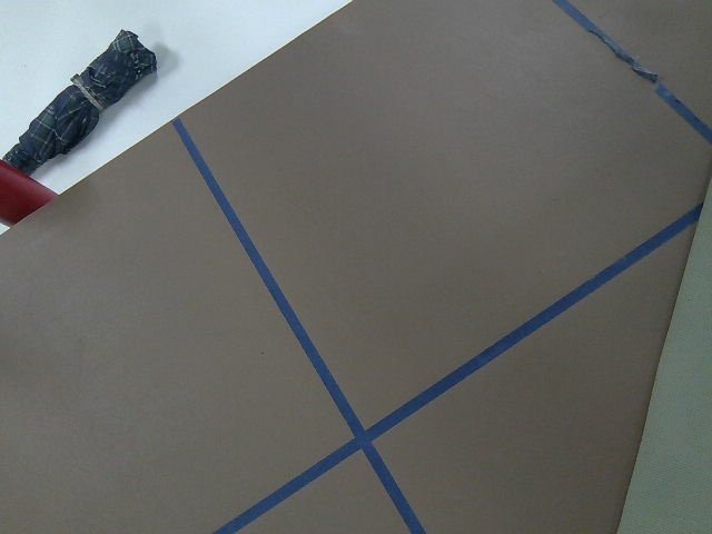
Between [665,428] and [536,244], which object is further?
[536,244]

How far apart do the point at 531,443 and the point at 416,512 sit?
106mm

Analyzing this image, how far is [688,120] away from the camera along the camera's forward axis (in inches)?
18.28

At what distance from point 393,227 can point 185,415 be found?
0.256 metres

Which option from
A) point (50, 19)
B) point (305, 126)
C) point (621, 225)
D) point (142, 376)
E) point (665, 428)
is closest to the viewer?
point (665, 428)

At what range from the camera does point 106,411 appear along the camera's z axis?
1.587 feet

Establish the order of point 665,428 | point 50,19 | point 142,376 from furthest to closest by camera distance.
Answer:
1. point 50,19
2. point 142,376
3. point 665,428

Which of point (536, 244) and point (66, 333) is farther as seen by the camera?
point (66, 333)

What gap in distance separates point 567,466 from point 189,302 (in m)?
0.362

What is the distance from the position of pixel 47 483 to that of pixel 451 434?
369 millimetres

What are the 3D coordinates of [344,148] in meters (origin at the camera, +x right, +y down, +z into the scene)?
(-0.012, -0.123, 0.523)

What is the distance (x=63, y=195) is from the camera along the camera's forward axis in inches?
22.44

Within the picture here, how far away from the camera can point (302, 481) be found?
0.432 m

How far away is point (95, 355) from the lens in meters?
0.504

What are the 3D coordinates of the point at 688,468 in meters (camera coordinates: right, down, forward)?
(0.246, 0.148, 0.381)

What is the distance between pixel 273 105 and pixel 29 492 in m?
0.444

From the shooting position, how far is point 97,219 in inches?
21.77

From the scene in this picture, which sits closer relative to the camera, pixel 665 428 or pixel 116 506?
pixel 665 428

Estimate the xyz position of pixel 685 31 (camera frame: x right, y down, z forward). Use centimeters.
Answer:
(31.5, -22.8, 49.1)

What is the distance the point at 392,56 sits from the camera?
547mm

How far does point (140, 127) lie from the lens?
0.710 metres

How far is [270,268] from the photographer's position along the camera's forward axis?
498 mm

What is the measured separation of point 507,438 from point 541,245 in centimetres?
16.7
